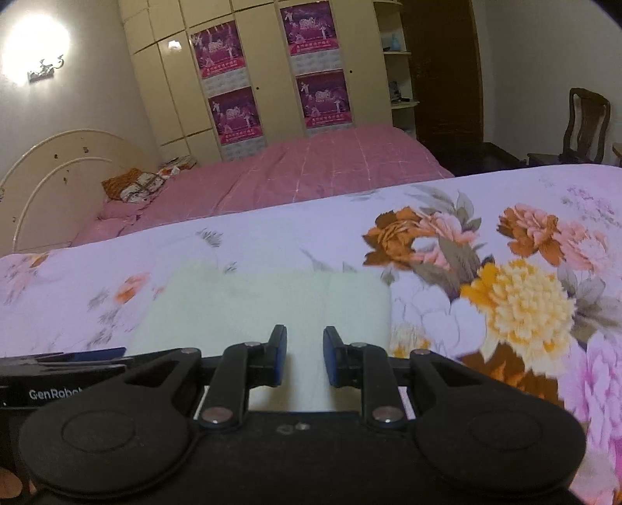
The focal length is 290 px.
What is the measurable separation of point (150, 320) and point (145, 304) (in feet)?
0.414

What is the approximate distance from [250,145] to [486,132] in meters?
2.544

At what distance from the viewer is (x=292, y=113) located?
212.1 centimetres

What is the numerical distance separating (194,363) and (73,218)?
5.890ft

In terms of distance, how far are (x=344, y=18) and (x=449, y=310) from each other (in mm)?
2394

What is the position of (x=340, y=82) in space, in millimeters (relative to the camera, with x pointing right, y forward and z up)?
(276, 1958, 1455)

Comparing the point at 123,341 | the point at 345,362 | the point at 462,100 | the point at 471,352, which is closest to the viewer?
the point at 345,362

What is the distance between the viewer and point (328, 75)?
1918 millimetres

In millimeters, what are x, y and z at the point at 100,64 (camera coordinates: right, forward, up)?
(-1561, 1365, 1537)

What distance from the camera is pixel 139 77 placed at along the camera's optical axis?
1825 mm

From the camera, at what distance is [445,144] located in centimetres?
263.1

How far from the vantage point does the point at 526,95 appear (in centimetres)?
169.4

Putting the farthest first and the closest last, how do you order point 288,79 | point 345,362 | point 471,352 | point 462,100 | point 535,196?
point 462,100 → point 288,79 → point 535,196 → point 471,352 → point 345,362

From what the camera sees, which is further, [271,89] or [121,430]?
[271,89]

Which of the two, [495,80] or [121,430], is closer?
[121,430]

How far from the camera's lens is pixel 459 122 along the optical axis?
2.471 metres

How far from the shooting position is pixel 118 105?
1652mm

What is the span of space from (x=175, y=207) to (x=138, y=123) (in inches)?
49.68

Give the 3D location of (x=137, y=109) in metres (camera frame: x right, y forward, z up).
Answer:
(-1.439, 1.893, 1.336)

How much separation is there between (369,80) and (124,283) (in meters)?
2.317

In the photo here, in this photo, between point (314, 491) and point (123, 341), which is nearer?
point (314, 491)

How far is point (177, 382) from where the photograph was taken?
0.070 metres

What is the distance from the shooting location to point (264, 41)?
173.6cm
